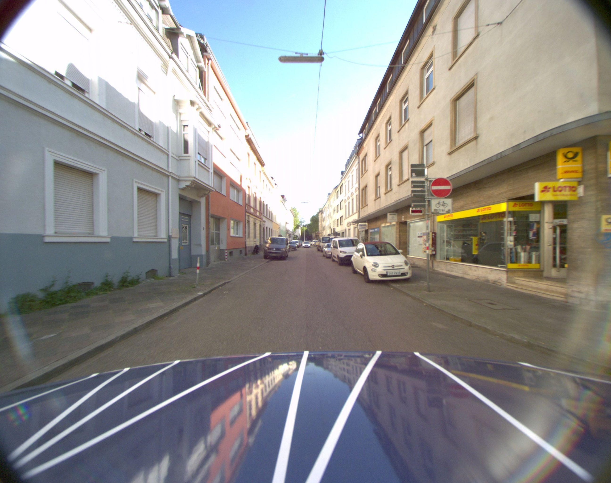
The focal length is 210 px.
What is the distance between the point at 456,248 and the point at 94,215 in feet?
43.3

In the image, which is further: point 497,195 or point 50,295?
point 497,195

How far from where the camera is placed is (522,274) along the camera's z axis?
6.34 metres

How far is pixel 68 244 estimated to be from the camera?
204 inches

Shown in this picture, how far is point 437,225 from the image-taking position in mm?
9751

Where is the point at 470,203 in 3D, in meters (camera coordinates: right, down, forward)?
(5.95, -1.48, 7.78)

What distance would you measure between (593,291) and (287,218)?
60622 mm

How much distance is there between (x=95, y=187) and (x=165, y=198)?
9.42 ft

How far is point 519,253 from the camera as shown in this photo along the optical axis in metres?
6.48

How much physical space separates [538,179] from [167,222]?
39.9 feet

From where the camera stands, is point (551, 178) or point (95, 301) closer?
point (551, 178)

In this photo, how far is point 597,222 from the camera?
437cm

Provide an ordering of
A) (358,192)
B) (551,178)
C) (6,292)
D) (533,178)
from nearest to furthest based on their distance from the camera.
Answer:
1. (6,292)
2. (551,178)
3. (533,178)
4. (358,192)

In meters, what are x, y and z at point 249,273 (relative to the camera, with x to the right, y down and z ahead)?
(-3.01, 1.56, 11.41)

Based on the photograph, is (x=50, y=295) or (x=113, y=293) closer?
(x=50, y=295)

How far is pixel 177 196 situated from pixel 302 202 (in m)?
24.9

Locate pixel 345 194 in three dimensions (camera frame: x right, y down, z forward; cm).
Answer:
(623, -786, 3456)

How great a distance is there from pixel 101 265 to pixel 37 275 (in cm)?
145

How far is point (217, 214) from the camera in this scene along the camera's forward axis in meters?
13.6

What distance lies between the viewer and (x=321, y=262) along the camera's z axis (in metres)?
16.2

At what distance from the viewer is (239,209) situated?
59.6 feet

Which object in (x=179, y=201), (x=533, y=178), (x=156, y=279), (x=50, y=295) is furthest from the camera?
(x=179, y=201)

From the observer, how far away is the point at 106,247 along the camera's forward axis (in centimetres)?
620
